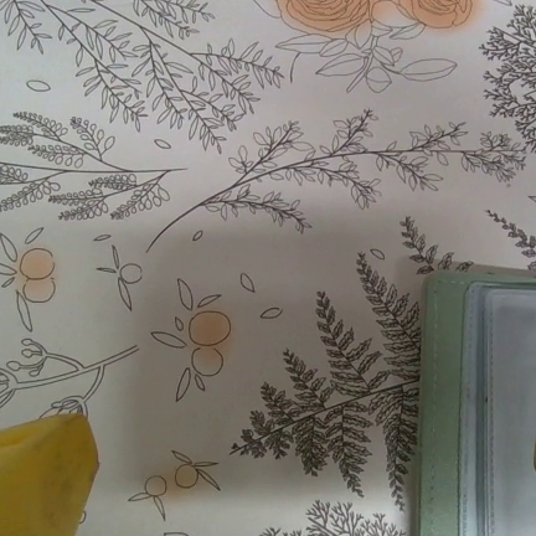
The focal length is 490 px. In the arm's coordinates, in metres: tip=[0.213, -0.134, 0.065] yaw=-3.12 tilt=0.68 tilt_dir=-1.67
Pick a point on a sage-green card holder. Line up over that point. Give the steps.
Sage-green card holder: at (520, 349)
Where the gripper would land: (315, 409)
Error right in the picture ~ 0.060 m
Error up in the picture ~ 0.017 m
Picture right, in the arm's axes = (cos(yaw), sin(yaw)) = (cos(-3.12), sin(-3.12)) = (-1.000, -0.022)
Picture up, in the arm's axes = (-sin(yaw), cos(yaw)) = (0.022, -1.000)
Move = error right * picture right + error up * picture up = 0.060 * (-1.000, -0.022) + 0.017 * (0.022, -1.000) = (-0.060, -0.018) m
Target = tip + move = (0.213, -0.134) + (-0.060, -0.018) = (0.153, -0.152) m
Length of the move = sqrt((-0.060)**2 + (-0.018)**2) = 0.063 m
Lined up before the move (within 0.02 m)? 0.063 >= 0.02, so no
